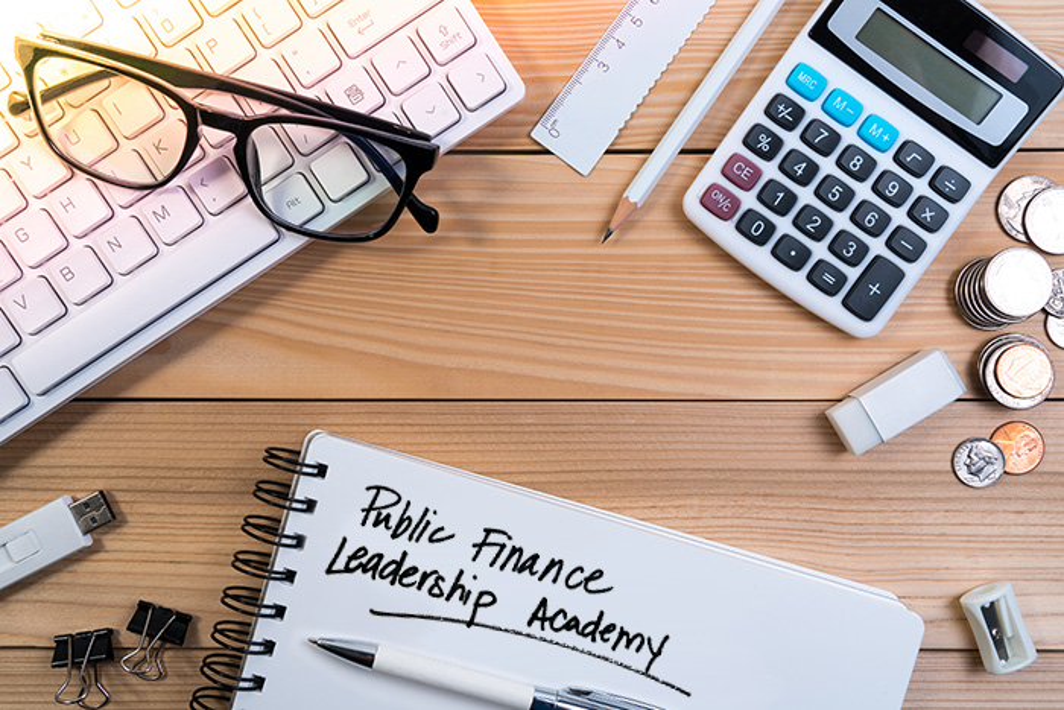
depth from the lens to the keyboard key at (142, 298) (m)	0.343
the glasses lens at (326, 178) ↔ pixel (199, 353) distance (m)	0.085
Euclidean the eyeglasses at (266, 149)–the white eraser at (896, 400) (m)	0.234
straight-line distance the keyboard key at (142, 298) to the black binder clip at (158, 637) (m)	0.125
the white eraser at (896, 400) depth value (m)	0.369
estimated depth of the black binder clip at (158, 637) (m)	0.375
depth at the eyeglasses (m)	0.344
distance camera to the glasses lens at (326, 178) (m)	0.347
